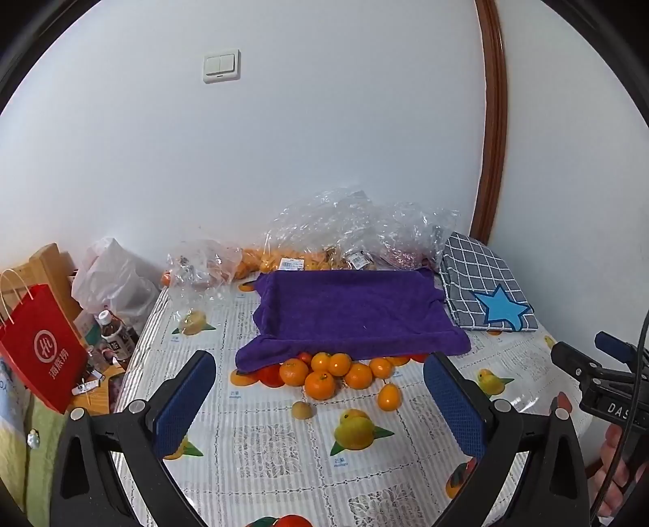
Query: The spot at pixel (x=309, y=212) — depth? Tell me briefly.
Result: About 59.3 centimeters.
Query: From where the camera stands, is the spot at pixel (x=494, y=256) or the spot at pixel (x=484, y=305) closer? Tell me briefly.
Result: Going with the spot at pixel (x=484, y=305).
Query: Estimate how far from the lens the spot at pixel (x=176, y=217) is. Tell me briefly.
Result: Estimated at 56.8 centimeters.
Query: Which has the larger distance to the camera, the spot at pixel (x=204, y=92) or the spot at pixel (x=157, y=358)? Tell me briefly.
Result: The spot at pixel (x=204, y=92) is more distant.
Query: Distance of the spot at pixel (x=406, y=374) from the lens? Tell me briefly.
Result: Roughly 35.4 centimeters from the viewpoint.
Query: Distance, the spot at pixel (x=157, y=358) to the spot at pixel (x=406, y=374)? Tell me briefly.
Result: Best guess: 41.4 centimeters.
